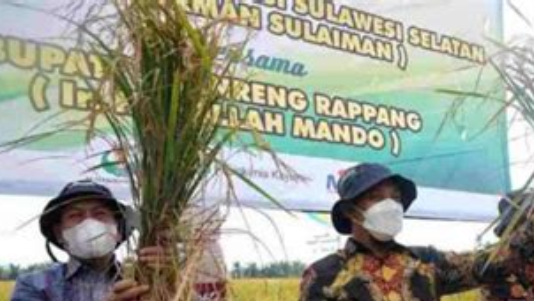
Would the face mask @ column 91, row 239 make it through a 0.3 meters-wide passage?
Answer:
yes
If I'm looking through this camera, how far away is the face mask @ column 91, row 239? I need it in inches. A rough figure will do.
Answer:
137 inches, roughly.
